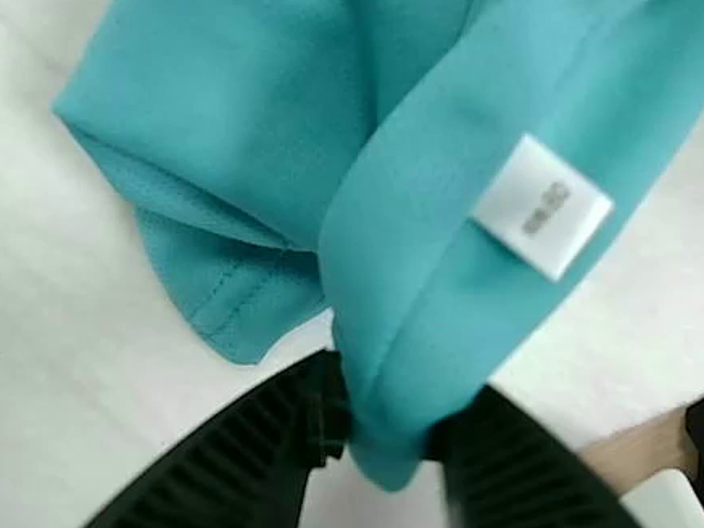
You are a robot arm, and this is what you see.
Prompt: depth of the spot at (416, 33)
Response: 14.6 centimetres

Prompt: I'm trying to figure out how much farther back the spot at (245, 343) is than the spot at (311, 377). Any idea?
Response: 5.2 centimetres

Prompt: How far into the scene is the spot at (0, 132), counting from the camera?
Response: 16.5 centimetres

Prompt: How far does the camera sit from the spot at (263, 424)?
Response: 11.2 centimetres

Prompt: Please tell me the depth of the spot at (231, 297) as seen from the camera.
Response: 17.4 centimetres

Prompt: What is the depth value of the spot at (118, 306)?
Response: 18.0 centimetres

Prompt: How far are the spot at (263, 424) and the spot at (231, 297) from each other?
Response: 6.6 centimetres

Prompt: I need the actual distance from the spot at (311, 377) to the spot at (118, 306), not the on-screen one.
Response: 7.5 centimetres

